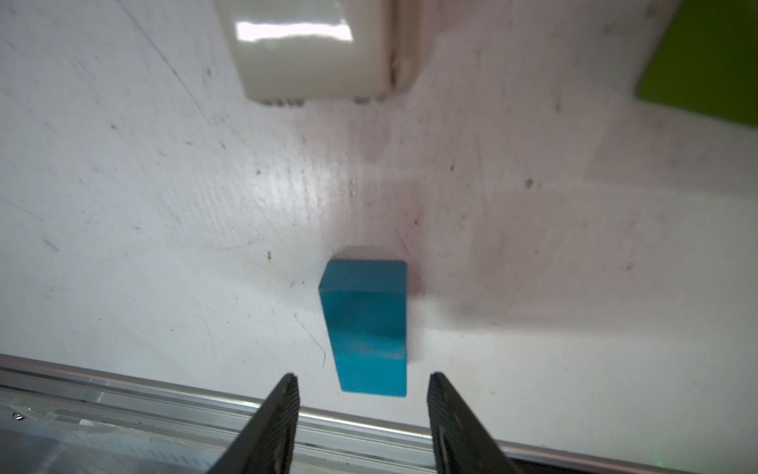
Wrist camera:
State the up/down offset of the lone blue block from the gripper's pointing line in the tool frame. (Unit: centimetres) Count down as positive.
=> -2
